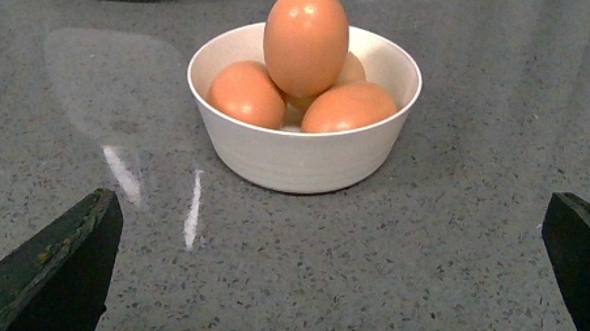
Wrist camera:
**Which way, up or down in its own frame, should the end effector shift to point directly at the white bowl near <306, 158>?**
down

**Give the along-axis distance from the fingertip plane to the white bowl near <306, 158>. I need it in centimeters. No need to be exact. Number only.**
11

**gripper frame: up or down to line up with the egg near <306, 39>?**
down

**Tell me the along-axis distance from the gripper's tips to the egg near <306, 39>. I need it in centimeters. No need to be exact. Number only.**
15

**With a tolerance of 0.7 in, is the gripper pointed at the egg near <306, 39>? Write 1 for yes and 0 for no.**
0

